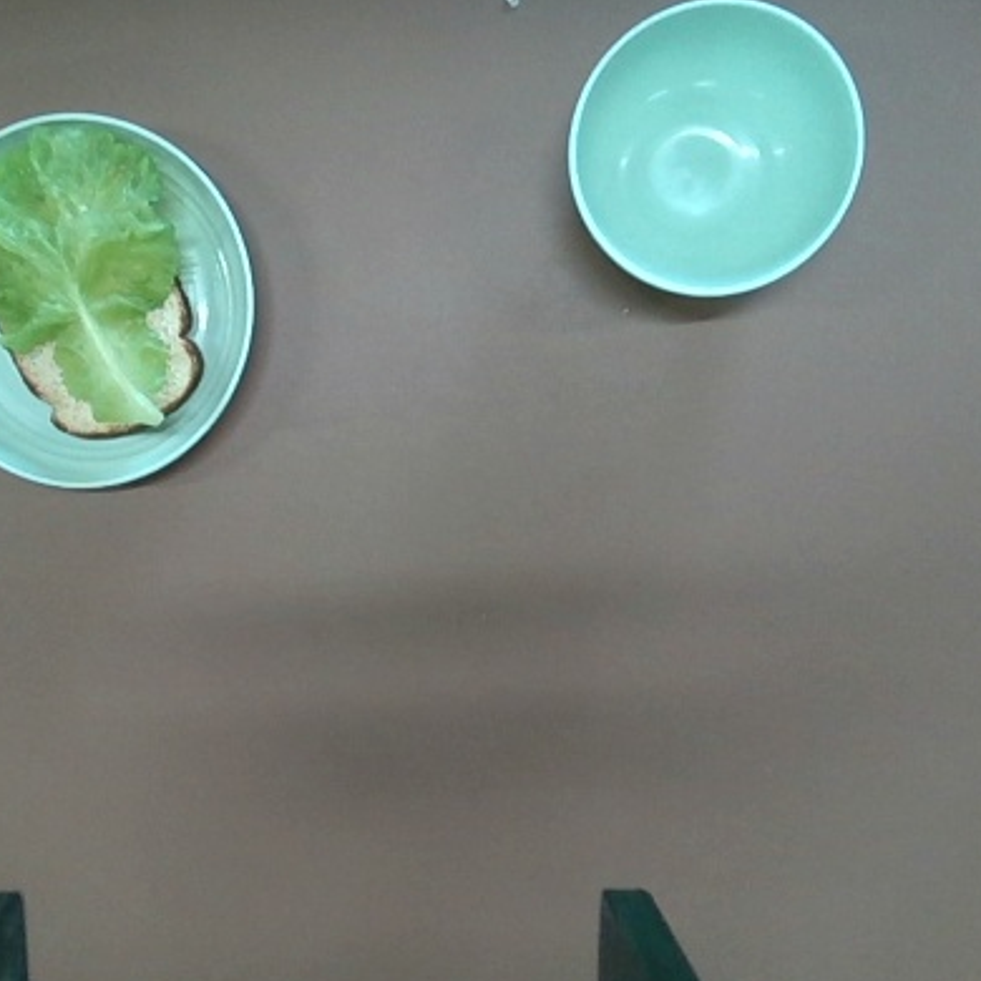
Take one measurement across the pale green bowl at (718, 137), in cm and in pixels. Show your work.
True size ≈ 13.5 cm
Opposite edges: (569, 147), (864, 147)
Size in pixels = 864 - 569 = 295 px
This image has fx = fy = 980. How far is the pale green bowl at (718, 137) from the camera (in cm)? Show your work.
Depth = focal length * true size / size in pixels = 980 * 13.5 / 295 = 44.8 cm
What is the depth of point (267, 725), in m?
0.572
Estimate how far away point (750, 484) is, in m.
0.523
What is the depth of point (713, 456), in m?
0.524
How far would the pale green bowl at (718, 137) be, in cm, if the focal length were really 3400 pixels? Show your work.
Depth = focal length * true size / size in pixels = 3400 * 13.5 / 295 = 155.6 cm
